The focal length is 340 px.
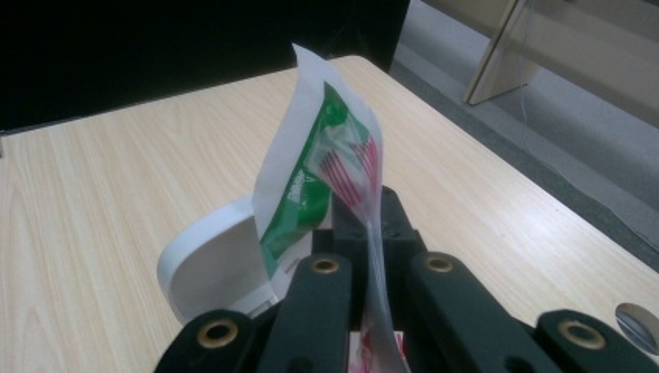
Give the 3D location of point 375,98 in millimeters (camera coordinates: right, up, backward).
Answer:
(71, 134, -519)

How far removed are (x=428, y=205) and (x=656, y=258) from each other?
1.347 metres

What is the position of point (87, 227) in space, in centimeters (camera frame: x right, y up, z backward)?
(-23.0, -4.0, -32.0)

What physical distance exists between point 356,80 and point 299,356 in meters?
0.540

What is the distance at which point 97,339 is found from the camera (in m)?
0.259

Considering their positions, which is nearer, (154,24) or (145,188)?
(145,188)

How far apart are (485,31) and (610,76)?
1.650ft

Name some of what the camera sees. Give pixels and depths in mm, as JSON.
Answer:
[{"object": "white container", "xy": [210, 272], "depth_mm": 147}]

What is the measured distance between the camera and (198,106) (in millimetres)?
456

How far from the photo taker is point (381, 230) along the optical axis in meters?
0.083

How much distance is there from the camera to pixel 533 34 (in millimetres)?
1340

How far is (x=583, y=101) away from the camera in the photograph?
6.061ft

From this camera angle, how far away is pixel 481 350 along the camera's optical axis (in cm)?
4.8

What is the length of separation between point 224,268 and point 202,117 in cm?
33.8

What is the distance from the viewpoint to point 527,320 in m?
0.310

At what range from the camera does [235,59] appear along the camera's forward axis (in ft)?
2.850

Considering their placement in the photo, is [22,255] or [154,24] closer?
[22,255]

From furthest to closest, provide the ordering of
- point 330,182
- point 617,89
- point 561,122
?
point 561,122 > point 617,89 > point 330,182
